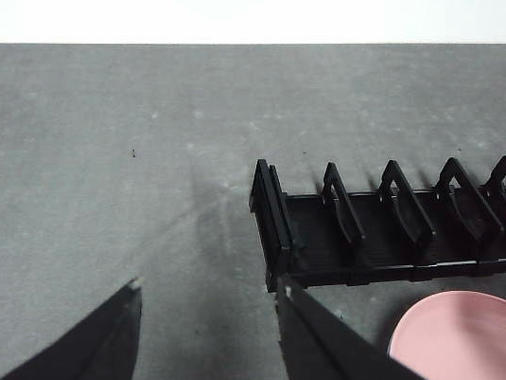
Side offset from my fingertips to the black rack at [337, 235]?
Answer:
Right 14.3 cm
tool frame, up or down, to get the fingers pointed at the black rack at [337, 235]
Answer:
Down
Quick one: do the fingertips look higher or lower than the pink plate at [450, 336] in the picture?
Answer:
Higher
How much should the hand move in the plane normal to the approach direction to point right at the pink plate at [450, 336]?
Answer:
Right 22.8 cm and down 20.6 cm
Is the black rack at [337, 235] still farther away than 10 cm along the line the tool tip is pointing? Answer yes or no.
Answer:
Yes
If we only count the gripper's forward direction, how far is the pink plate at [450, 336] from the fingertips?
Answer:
23.1 cm
